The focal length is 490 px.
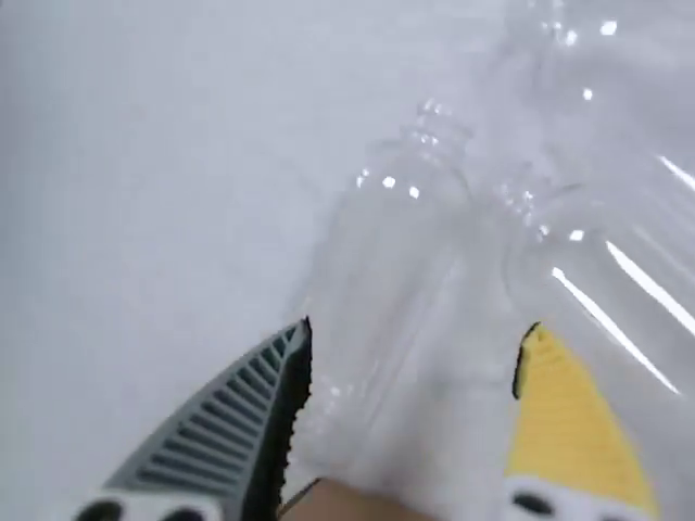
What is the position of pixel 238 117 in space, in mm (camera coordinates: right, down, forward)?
(-42, -55, 188)

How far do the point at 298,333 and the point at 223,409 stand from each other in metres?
0.03

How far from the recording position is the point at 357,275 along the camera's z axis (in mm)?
175

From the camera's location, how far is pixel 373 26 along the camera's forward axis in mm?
175

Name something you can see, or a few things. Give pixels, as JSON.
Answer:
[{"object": "clear capless bottle", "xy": [391, 271]}]

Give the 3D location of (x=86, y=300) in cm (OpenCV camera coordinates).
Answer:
(-10.8, 1.6, 20.3)

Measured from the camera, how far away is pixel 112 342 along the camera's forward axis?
7.83 inches

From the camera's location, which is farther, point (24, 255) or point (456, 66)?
point (24, 255)

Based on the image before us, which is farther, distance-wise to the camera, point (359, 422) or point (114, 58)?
point (114, 58)

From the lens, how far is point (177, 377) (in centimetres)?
19.0

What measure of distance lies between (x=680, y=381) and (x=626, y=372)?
0.048 feet

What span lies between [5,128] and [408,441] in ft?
0.72

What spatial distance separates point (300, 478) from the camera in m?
0.18

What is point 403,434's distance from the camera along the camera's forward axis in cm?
16.9

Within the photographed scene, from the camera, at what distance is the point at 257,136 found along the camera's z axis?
0.18 metres

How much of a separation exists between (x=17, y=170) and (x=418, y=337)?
7.44 inches

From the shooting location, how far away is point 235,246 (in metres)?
0.19
